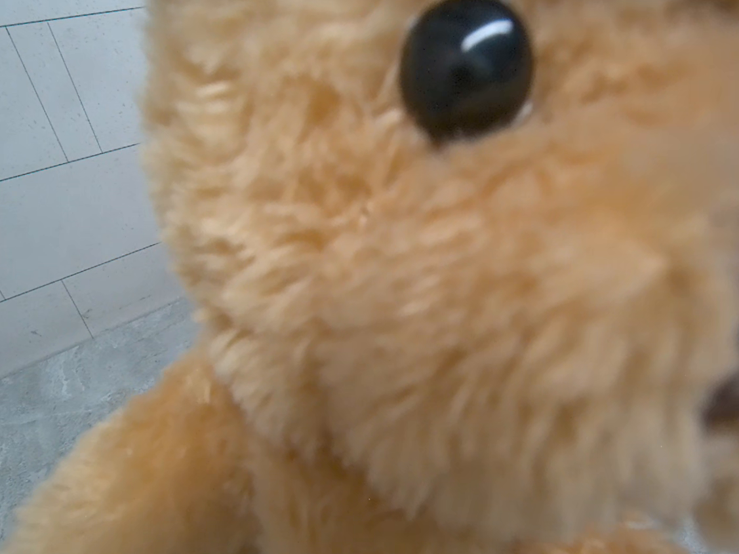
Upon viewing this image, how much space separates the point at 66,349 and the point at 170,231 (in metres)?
0.645

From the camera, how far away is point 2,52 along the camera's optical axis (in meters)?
0.463

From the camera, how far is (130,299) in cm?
61.4

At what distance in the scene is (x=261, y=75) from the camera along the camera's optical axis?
0.057 meters

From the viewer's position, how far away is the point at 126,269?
599 millimetres

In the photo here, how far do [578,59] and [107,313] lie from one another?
67.6 centimetres

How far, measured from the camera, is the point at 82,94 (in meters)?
0.513

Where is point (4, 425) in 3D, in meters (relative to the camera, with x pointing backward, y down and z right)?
(-0.458, 0.146, -0.382)

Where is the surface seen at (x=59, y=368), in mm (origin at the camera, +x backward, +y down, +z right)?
(-524, 103, -370)

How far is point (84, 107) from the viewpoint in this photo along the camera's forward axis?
517 mm

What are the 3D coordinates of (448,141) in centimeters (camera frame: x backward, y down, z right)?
(-5.3, -1.5, 1.0)

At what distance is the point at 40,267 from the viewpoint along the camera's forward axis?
21.33 inches

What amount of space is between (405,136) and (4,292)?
2.126 feet

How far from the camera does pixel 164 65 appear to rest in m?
0.063

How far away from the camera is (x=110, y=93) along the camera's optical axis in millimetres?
527

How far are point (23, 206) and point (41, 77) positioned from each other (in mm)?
137

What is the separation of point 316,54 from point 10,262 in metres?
0.627
